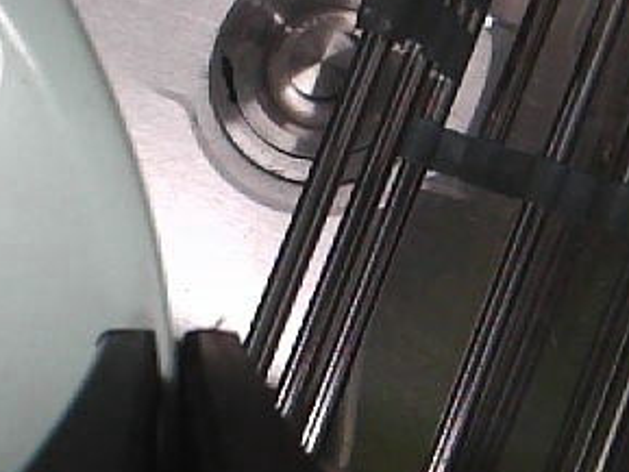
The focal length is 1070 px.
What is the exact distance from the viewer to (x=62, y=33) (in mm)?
121

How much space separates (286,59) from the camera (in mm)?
493

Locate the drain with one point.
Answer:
(301, 72)

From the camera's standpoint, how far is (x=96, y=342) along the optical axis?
0.120 metres

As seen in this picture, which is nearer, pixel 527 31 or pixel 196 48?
pixel 527 31

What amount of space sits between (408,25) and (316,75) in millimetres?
226

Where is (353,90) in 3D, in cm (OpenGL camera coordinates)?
(1.0, 3.6, -26.5)

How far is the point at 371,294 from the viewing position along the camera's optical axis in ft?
1.067

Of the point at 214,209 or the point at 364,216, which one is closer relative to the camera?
the point at 364,216

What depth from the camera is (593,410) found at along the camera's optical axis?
432mm

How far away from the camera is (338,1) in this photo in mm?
489

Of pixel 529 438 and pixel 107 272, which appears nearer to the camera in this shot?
pixel 107 272

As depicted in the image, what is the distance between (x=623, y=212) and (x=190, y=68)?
9.94 inches

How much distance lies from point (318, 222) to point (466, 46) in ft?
0.263

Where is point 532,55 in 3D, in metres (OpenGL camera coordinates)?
(0.066, 0.055, -0.337)

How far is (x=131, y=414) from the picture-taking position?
3.76 inches

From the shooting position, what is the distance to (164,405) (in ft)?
0.339

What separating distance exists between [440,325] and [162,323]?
0.350 meters
